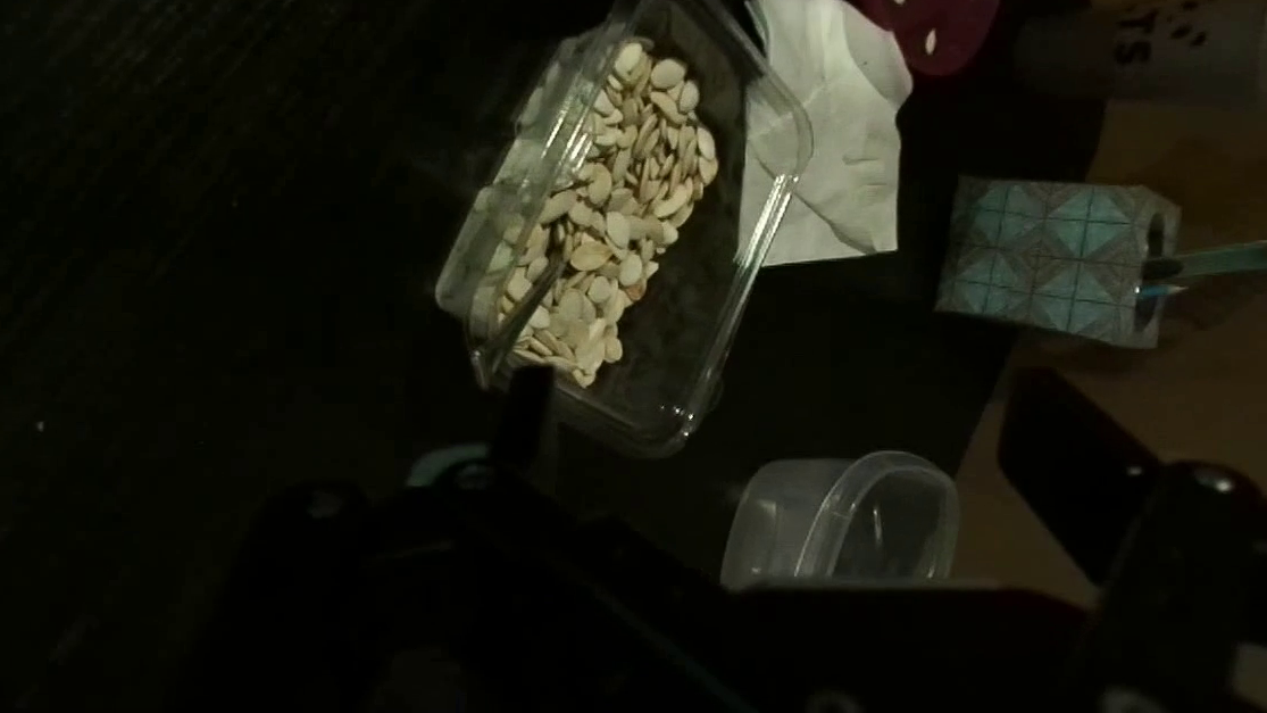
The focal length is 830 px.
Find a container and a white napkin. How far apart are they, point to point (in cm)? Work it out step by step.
Container: at (842, 521), depth ≈ 44.7 cm
White napkin: at (836, 60), depth ≈ 50.4 cm
Difference in the image plane ≈ 26.4 cm
Depth difference = 50.4 - 44.7 = 5.7 cm
Straight-line distance = √(difference in the image plane² + depth difference²) = √(26.4² + 5.7²) = 27.0 cm
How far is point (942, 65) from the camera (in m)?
0.57
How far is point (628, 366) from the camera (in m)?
0.40
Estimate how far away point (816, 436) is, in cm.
56.7
